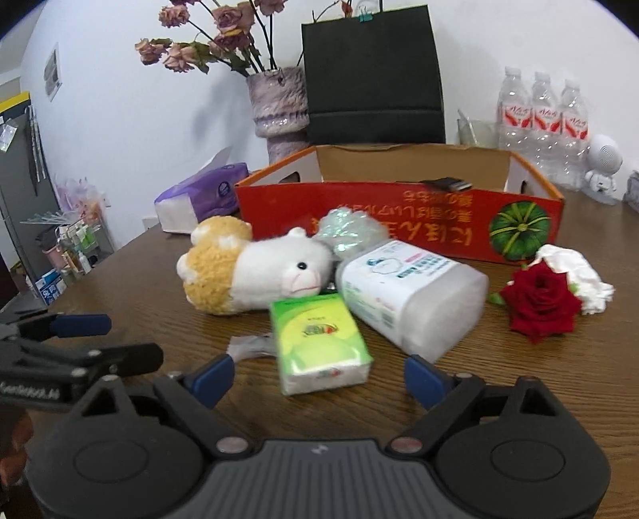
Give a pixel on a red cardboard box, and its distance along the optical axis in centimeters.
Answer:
[399,211], 24.7 centimeters

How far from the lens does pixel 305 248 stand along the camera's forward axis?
0.219 metres

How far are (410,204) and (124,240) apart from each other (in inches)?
64.03

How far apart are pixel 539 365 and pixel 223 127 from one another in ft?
2.885

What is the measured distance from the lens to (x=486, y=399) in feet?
0.248

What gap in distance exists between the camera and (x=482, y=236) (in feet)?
0.750

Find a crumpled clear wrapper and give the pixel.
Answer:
(347,231)

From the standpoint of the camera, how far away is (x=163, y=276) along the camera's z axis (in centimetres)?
31.2

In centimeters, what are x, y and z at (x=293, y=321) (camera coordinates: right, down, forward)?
(-1.7, 2.0, 18.0)

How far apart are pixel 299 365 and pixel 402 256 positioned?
0.097 m

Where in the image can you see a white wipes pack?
(403, 291)

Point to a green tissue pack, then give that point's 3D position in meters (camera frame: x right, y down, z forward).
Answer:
(315,343), at (-0.003, 0.031, 0.164)

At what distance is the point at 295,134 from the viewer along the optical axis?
560mm

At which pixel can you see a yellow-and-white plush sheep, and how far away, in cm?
(255, 267), 20.9 cm

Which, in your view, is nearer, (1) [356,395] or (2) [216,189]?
(1) [356,395]

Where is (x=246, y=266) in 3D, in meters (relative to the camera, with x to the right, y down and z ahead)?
(-0.053, -0.016, 0.209)

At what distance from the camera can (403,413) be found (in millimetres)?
143

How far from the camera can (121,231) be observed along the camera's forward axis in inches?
52.42

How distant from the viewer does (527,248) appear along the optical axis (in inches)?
8.47

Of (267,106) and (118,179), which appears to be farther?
(118,179)

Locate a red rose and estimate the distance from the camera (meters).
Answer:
(538,300), 0.153 meters

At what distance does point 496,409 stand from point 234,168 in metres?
0.463

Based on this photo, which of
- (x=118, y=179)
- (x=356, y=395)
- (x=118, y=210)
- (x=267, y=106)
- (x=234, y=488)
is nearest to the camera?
(x=234, y=488)
